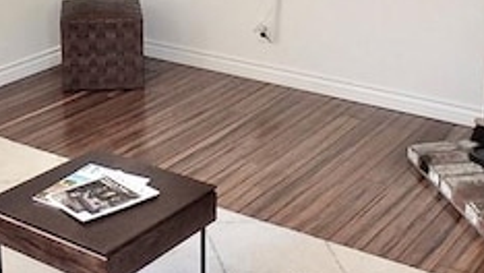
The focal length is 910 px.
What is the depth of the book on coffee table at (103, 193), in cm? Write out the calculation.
Edges: (34, 201), (159, 193)
Physical span ≈ 38.5 cm
Span in the image = √((159 - 34)² + (201 - 193)²) = 125 px
Distance = focal length × physical span / span in the image = 910 × 38.5 / 125 = 280.3 cm
